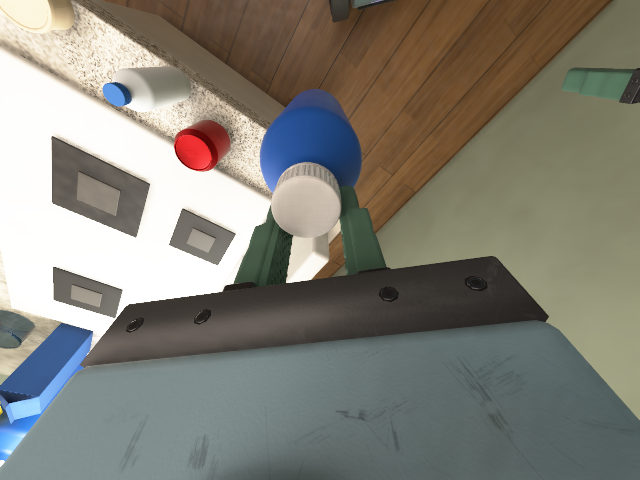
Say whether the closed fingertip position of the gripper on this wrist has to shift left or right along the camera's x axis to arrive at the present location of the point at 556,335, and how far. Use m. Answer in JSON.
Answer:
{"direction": "right", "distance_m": 0.048}

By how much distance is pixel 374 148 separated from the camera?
1.557 meters

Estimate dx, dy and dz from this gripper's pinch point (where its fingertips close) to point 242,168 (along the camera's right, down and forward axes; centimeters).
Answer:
(-22.6, -19.0, 54.8)

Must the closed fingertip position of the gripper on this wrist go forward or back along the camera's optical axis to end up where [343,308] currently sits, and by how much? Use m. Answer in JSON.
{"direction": "back", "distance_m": 0.093}

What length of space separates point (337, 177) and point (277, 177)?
0.037 meters

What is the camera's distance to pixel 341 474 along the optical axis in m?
0.035

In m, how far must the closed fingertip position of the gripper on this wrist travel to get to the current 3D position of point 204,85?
0.634

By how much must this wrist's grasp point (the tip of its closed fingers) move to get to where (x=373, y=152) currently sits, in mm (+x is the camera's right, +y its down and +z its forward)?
(360, -561, 1422)

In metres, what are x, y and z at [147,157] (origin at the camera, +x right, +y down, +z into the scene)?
(-0.480, -0.229, 0.657)

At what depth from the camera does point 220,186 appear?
2.327 feet

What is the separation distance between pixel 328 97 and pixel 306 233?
0.159 metres

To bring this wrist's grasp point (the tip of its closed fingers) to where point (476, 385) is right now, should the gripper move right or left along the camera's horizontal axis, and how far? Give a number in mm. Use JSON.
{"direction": "right", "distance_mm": 30}

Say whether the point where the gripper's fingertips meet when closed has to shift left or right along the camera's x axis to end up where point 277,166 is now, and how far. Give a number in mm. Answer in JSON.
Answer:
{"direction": "left", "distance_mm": 22}

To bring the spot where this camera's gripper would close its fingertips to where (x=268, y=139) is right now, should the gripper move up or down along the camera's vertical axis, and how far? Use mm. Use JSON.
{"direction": "up", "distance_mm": 41}

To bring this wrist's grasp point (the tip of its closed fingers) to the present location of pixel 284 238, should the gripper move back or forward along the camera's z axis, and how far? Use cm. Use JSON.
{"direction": "back", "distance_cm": 2.7}

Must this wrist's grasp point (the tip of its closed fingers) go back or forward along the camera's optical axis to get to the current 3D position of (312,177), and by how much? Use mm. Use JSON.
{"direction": "back", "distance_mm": 48}

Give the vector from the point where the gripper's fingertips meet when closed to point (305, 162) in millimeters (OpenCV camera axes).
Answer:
(-4, -17, -34)

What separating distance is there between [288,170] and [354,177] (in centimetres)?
5.9

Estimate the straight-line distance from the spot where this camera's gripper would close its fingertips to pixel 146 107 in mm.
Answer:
499

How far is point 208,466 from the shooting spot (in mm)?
39
